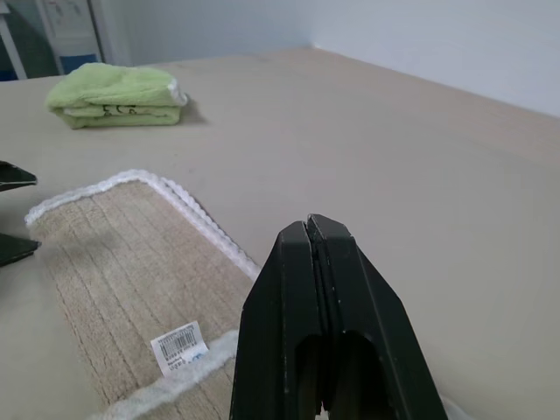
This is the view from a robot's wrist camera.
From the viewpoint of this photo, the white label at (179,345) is 18 cm away.
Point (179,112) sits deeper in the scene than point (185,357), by 31 cm.
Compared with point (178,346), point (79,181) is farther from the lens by 14 cm.
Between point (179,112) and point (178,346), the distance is 38 cm.
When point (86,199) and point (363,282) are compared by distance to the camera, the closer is point (363,282).
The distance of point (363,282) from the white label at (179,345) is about 15 cm.
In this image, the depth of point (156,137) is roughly 42 cm.
